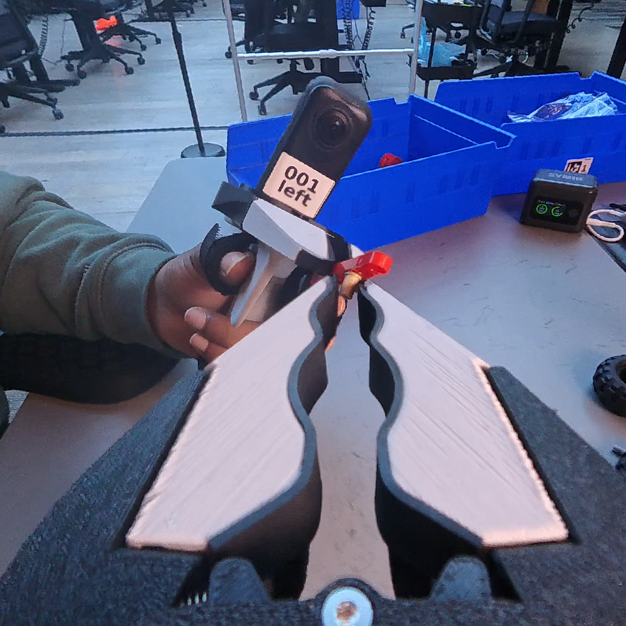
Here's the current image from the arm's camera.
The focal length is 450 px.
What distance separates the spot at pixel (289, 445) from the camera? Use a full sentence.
Looking through the camera, the spot at pixel (289, 445) is about 78 mm away.
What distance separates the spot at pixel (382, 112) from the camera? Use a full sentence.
Looking through the camera, the spot at pixel (382, 112) is about 644 mm away.
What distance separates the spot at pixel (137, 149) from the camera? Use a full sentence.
Looking through the camera, the spot at pixel (137, 149) is about 2850 mm away.
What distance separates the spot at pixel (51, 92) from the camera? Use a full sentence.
Looking through the camera, the spot at pixel (51, 92) is about 3894 mm away.
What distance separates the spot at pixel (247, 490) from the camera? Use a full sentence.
Looking through the camera, the spot at pixel (247, 490) is about 71 mm away.
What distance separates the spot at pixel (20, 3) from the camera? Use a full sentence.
Looking through the camera, the spot at pixel (20, 3) is about 5205 mm away.
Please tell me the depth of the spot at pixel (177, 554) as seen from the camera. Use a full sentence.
As far as I can tell, the spot at pixel (177, 554) is 63 mm from the camera.
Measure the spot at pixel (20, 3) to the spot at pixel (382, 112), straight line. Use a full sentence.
The spot at pixel (20, 3) and the spot at pixel (382, 112) sit about 6298 mm from each other.
